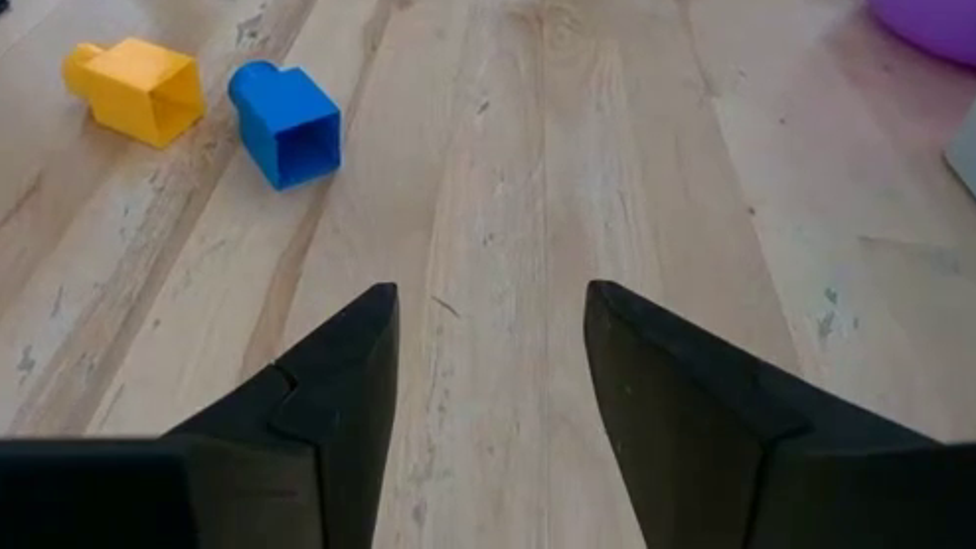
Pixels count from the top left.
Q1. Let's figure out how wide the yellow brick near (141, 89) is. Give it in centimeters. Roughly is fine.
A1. About 4 centimeters

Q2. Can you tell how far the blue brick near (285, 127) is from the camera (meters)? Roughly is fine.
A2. About 0.25 meters

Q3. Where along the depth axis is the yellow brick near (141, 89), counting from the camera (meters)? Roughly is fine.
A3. About 0.27 meters

